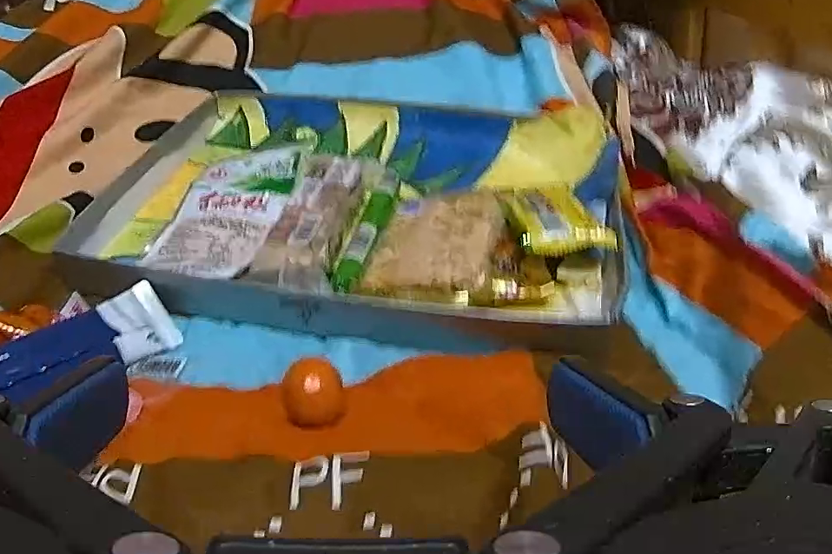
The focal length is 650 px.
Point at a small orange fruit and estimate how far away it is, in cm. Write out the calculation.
Position in the image: (313, 391)
Opposite edges: (306, 358), (319, 428)
Size in pixels = √((319 − 306)² + (428 − 358)²) = 71 px
Physical size ≈ 3.4 cm
Distance from the camera = focal length × physical size ÷ size in pixels = 650 × 3.4 ÷ 71 = 31.1 cm
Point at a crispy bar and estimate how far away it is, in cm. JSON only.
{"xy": [439, 250], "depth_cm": 37.8}
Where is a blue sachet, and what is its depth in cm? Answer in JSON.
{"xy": [18, 367], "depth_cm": 30.2}
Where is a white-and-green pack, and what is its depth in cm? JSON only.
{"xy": [235, 207], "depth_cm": 46.4}
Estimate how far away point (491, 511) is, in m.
0.223
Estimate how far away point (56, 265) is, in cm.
41.1
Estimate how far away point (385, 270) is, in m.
0.375
